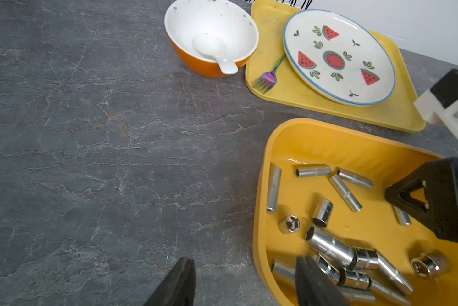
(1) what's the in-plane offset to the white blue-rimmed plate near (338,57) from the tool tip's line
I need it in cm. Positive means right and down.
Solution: 16.5, -5.0
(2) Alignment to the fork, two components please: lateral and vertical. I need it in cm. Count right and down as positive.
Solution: 3.3, -2.6
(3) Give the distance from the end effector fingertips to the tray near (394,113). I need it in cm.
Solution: 37.1
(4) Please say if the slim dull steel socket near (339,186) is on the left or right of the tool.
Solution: right
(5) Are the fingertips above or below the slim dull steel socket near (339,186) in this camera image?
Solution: below
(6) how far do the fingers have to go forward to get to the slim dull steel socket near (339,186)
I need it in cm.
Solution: 14.7
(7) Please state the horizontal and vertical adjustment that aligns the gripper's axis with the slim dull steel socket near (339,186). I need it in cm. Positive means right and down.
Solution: 11.7, 6.9
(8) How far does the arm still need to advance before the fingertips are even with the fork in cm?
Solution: 25.2
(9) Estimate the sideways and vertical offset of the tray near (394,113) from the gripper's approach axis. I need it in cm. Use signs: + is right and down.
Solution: 25.0, 2.6
